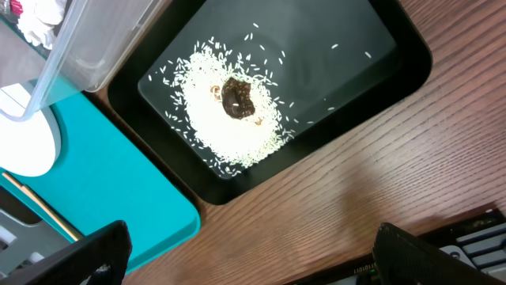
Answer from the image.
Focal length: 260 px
### Forward gap along the gripper's axis between gripper tips and the black tray at (389, 77)? I need it in millimetres. No need to be exact. Reply in plain English.
170 mm more.

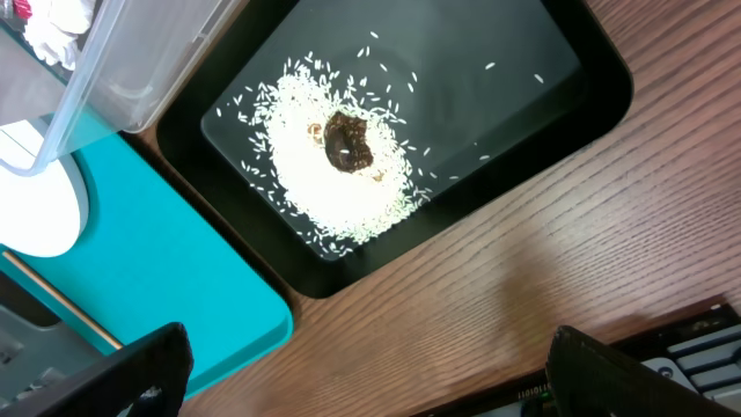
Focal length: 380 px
### Forward gap along the gripper's axis between gripper tips and the teal tray at (151, 272)? I need it in millimetres. No need to be exact. Reply in plain English.
270 mm more.

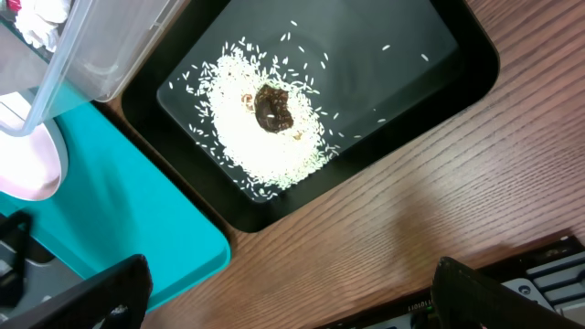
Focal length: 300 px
### Forward gap along the gripper's axis between gripper tips and the black tray at (437, 86)? I need it in millimetres. No need to be exact. Reply in plain English.
173 mm more.

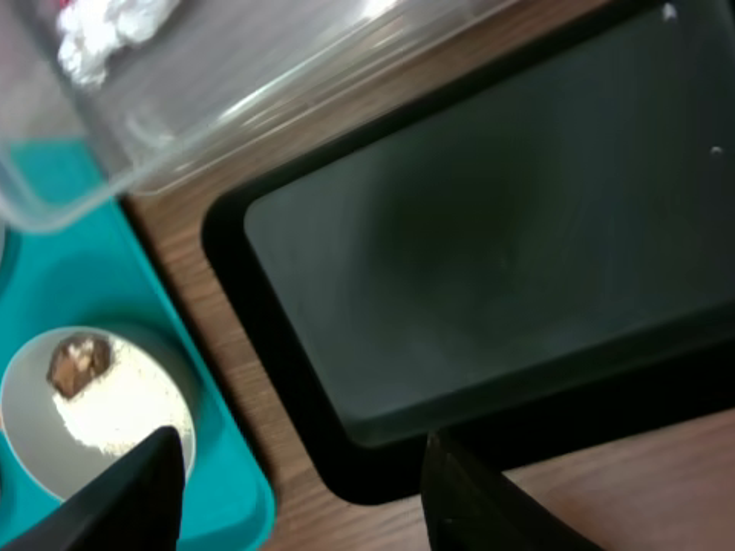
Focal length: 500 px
### Forward gap along the gripper's axis between gripper tips and the black tray at (700, 361)? I need it in millimetres. No need to be exact. Reply in plain English.
139 mm more.

